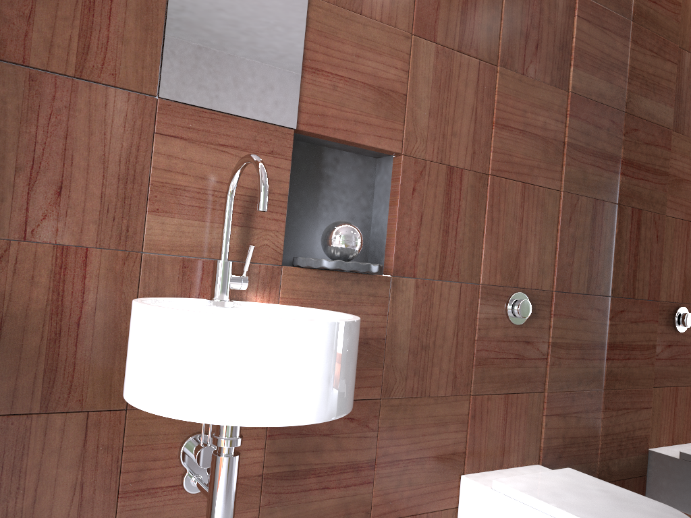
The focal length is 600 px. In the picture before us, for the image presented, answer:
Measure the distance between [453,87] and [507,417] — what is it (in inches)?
38.3

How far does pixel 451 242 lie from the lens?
5.43ft

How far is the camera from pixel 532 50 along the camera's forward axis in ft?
5.93

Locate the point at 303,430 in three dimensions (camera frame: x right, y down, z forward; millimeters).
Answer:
(-100, 407, 1419)

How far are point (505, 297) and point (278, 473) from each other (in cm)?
83

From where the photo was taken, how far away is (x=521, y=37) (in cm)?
178

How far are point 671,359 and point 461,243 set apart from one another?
0.78 m

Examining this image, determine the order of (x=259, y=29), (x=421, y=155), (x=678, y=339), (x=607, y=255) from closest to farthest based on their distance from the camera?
(x=259, y=29) < (x=421, y=155) < (x=678, y=339) < (x=607, y=255)

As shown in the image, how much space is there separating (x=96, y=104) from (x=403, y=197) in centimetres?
76

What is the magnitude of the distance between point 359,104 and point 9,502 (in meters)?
1.12

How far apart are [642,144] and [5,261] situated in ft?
6.18

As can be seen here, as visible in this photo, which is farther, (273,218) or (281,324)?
(273,218)

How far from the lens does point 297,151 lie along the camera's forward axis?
152 centimetres

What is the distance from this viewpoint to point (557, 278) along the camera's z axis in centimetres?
188

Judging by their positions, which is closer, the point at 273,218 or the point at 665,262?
the point at 273,218

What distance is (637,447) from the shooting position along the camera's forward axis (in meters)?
1.91

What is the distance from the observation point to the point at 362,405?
151cm

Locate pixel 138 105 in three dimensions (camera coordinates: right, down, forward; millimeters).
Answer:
(-415, -308, 1201)

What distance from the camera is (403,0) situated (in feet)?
5.09

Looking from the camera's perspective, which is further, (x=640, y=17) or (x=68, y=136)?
(x=640, y=17)

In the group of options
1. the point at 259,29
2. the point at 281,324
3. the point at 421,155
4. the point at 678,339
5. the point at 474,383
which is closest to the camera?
the point at 281,324

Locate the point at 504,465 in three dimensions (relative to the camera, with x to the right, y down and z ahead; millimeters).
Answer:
(474, 617, 1784)

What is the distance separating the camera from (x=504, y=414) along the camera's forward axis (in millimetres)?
1778
